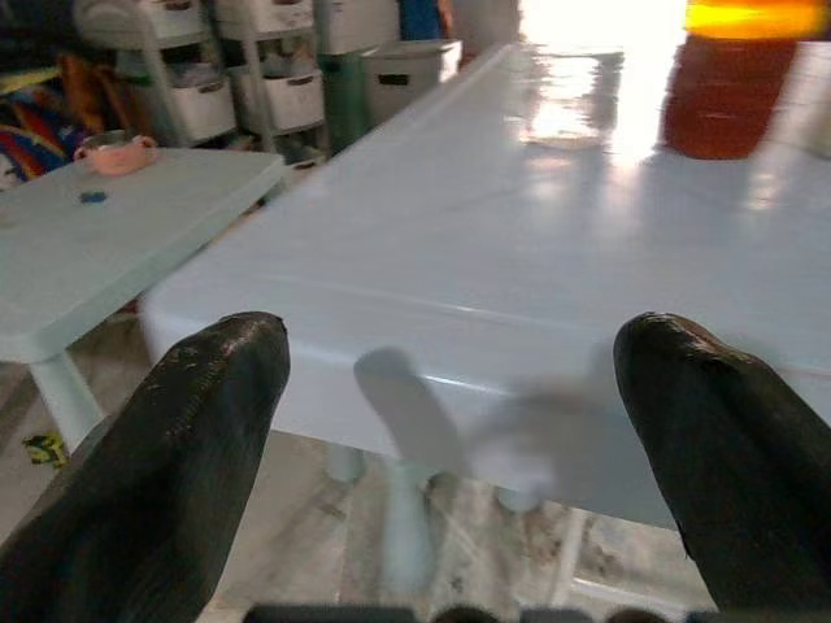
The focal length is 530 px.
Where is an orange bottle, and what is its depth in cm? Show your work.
Position in the image: (736, 52)
Edge pixels: (677, 60), (782, 84)
Span in the image = √((782 - 677)² + (84 - 60)²) = 108 px
Physical span ≈ 5.7 cm
Depth = focal length × physical span / span in the image = 530 × 5.7 / 108 = 28.0 cm
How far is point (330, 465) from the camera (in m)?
0.993
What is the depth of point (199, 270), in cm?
20.8
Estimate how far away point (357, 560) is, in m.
0.861
